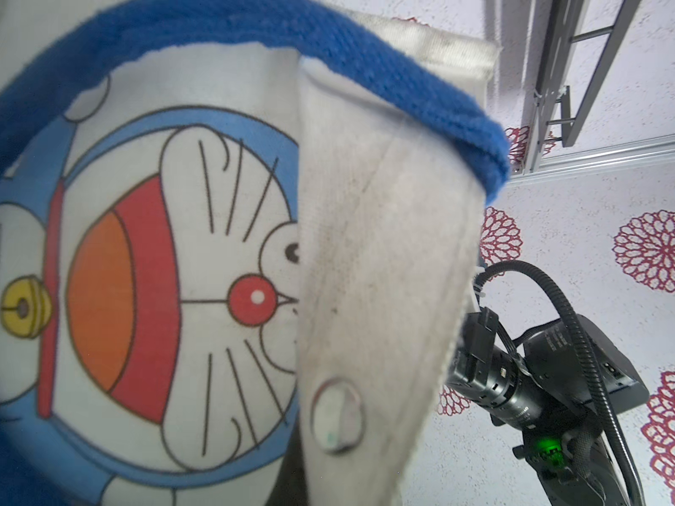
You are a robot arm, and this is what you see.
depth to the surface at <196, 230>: 9.8cm
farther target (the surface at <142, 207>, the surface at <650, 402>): the surface at <650, 402>
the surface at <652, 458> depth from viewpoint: 60.9cm
